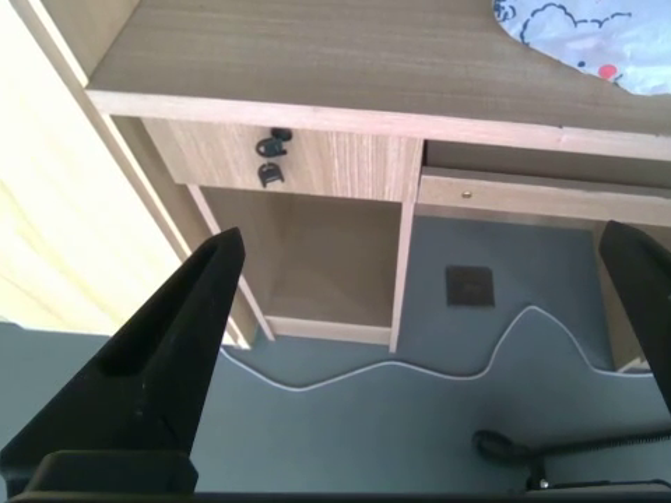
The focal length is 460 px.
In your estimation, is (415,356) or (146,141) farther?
(415,356)

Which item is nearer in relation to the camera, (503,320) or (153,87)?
(153,87)

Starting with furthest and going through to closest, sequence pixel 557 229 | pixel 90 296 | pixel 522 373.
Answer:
pixel 557 229 → pixel 522 373 → pixel 90 296

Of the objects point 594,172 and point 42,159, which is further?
point 42,159

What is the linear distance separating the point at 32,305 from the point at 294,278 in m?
0.505

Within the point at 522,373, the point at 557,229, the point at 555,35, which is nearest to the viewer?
the point at 555,35

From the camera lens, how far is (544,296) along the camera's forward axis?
110.6 cm

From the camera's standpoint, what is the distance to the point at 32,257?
770mm

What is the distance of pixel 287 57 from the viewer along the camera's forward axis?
48.2cm

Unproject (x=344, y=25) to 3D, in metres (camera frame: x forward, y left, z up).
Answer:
(0.509, -0.011, 0.246)

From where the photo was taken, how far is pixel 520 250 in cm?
117.7

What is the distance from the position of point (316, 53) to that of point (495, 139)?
20.4cm

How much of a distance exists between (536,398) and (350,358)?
43.0 centimetres

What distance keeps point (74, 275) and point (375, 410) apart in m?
0.639

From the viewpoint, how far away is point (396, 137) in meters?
0.475

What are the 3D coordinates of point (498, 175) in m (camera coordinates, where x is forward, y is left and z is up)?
(0.514, -0.187, 0.086)

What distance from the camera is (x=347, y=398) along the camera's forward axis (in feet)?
3.362

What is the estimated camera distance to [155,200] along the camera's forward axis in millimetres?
619

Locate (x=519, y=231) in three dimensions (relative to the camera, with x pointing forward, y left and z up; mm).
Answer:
(1210, -500, 53)

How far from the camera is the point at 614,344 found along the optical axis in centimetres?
102.5

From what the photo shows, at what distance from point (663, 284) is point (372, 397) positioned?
0.982 m

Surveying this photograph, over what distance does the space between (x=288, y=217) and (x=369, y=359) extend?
0.379m

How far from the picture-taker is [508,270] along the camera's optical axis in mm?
1149
